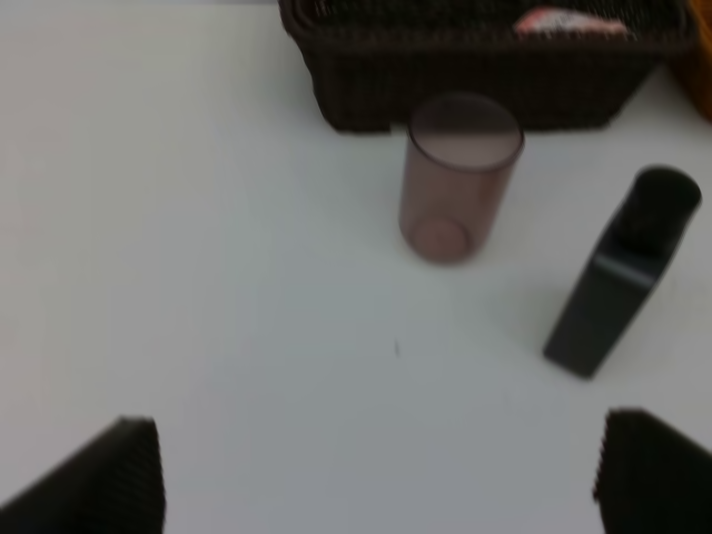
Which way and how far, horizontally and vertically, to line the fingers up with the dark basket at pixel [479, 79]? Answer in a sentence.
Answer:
The planar move that aligns the end effector with the dark basket at pixel [479, 79] is 8.2 centimeters right and 1.2 centimeters up.
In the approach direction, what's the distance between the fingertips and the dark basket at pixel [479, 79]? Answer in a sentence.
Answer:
The along-axis distance from the fingertips to the dark basket at pixel [479, 79] works out to 38.6 centimeters.
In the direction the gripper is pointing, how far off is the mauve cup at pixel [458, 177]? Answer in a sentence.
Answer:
Ignoring sideways offset, the mauve cup at pixel [458, 177] is ahead of the fingertips along the gripper's pointing direction by 27.0 centimeters.
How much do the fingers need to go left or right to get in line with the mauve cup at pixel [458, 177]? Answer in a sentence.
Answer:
The sideways correction needed to align the end effector with the mauve cup at pixel [458, 177] is 5.3 centimeters right.
